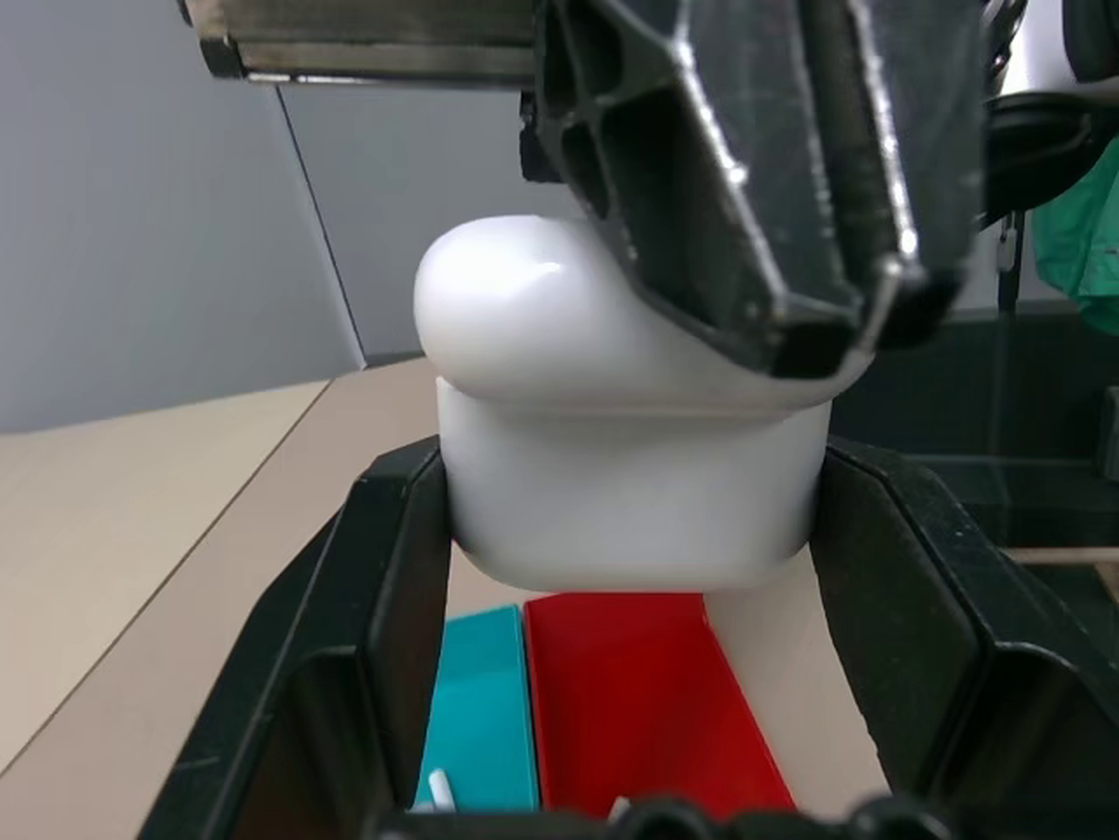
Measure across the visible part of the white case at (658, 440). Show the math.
True size ≈ 4.9 cm
Endpoints: (433, 366), (813, 491)
Size in pixels = √((813 - 433)² + (491 - 366)²) = 400 px
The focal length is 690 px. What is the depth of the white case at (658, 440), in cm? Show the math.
Distance = focal length · true size / size in pixels = 690 · 4.9 / 400 = 8.5 cm
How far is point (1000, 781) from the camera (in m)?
0.06
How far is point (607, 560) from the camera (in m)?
0.09
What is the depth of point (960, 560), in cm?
6.3
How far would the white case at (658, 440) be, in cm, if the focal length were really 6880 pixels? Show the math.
Distance = focal length · true size / size in pixels = 6880 · 4.9 / 400 = 84.3 cm
